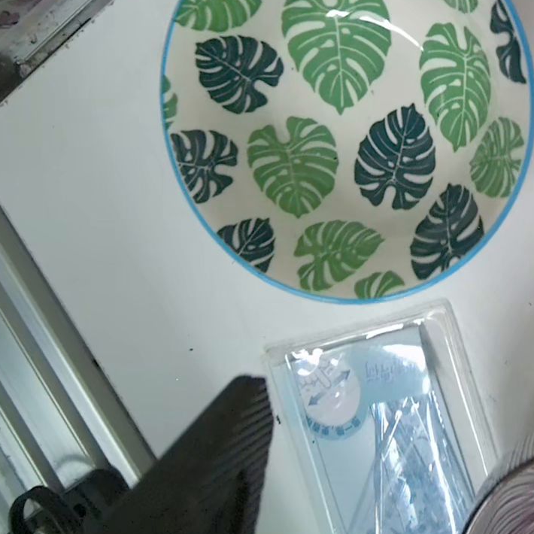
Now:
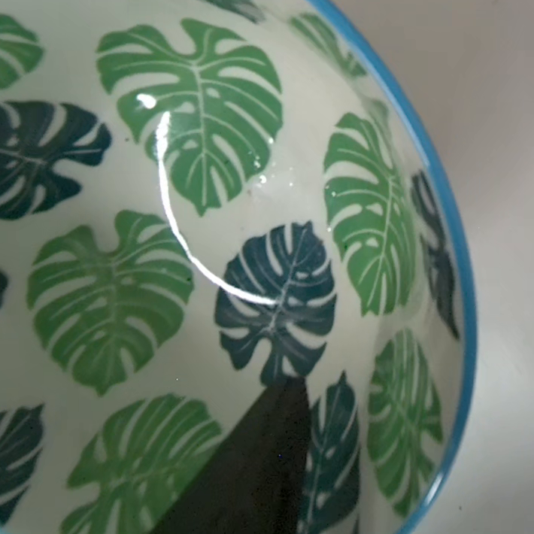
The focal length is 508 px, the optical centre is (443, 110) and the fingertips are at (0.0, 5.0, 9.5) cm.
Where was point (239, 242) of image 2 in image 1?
[367, 127]
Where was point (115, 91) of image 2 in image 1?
[287, 35]
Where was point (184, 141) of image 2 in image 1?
[327, 65]
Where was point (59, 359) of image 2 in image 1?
[270, 197]
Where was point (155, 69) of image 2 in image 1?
[311, 19]
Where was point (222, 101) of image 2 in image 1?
[351, 36]
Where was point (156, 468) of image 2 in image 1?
[342, 247]
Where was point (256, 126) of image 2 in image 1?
[375, 48]
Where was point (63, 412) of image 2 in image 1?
[280, 223]
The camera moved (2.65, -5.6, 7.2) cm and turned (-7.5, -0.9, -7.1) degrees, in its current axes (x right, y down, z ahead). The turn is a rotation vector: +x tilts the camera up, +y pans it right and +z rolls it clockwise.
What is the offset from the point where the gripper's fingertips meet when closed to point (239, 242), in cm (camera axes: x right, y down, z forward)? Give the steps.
Same point in image 1: (367, 127)
Lens distortion: small
Without the rotation = (367, 127) rotated by (7.5, 0.9, 7.1) degrees = (377, 51)
Parallax in y = 51 - 242 = -191 px
Pixels from centre = 51 - 110 = -59 px
Depth = (focal length * move down - pixels from centre * move ahead) / parallax = (508 * (-5.6) - (-59) * 7.2) / (-191) = (-2844.8 - (-424.8)) / (-191) = -2420 / (-191) = 12.7 cm
Right of the camera ~ -5.1 cm
Down from the camera ~ 3.1 cm
Offset = (right, down, depth) - fingertips = (-5.1, 3.1, 12.7) - (0.0, 5.0, 9.5) = (-5.1, -1.9, 3.2) cm
Between the fingers? no
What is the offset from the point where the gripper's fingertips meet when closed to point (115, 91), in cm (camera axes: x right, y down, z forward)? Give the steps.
Same point in image 1: (287, 35)
Lens distortion: small
Without the rotation = (287, 35) rotated by (7.5, 0.9, 7.1) degrees = (306, -53)
Parallax in x = 306 - 115 = 191 px
Pixels from centre = 306 - 443 = -137 px
Depth = (focal length * move right - pixels from centre * move ahead) / parallax = (508 * 2.65 - (-137) * 7.2) / 191 = (1346.2 - (-986.4)) / 191 = 2332.6 / 191 = 12.2 cm
Right of the camera = (x - centre x) * depth / focal length = (115 - 443) * 12.2 / 508 = -7.9 cm
Down from the camera = (y - centre y) * depth / focal length = (91 - 110) * 12.2 / 508 = -0.5 cm
Offset = (right, down, depth) - fingertips = (-7.9, -0.5, 12.2) - (0.0, 5.0, 9.5) = (-7.9, -5.5, 2.7) cm
Between the fingers? no
